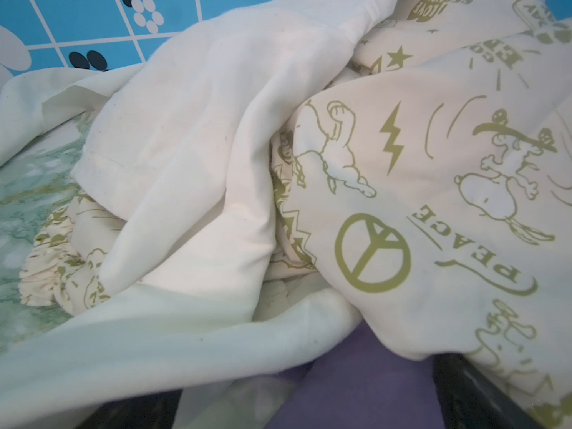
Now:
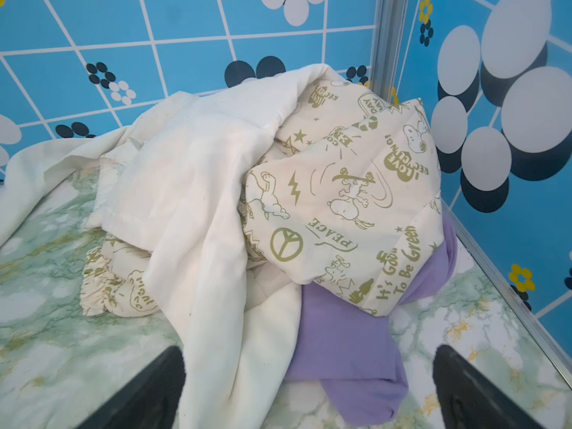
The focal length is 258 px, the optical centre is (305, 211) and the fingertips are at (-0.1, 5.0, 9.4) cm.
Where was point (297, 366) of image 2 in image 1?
out of view
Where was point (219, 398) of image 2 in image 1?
out of view
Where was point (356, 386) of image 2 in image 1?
out of view
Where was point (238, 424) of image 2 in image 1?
out of view
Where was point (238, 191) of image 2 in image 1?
[273, 129]
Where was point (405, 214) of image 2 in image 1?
out of view
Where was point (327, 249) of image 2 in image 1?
[466, 280]
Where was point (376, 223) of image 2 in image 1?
[557, 235]
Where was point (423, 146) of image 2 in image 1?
out of view
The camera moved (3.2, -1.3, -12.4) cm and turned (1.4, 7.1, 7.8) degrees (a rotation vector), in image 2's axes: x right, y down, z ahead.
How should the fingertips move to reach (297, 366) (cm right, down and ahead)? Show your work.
Match in image 1: out of view, so can't triangulate
Estimated depth ≈ 21.8 cm
Right of the camera ≈ -0.7 cm
Down from the camera ≈ 12.3 cm
Offset = (right, down, depth) - fingertips = (-0.7, 12.3, 21.8) - (-0.1, 5.0, 9.4) = (-0.6, 7.3, 12.4) cm
Between the fingers? no
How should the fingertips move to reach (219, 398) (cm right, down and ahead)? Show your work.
Match in image 1: out of view, so can't triangulate
Estimated depth ≈ 19.5 cm
Right of the camera ≈ -6.6 cm
Down from the camera ≈ 13.3 cm
Offset = (right, down, depth) - fingertips = (-6.6, 13.3, 19.5) - (-0.1, 5.0, 9.4) = (-6.5, 8.3, 10.1) cm
Between the fingers? no
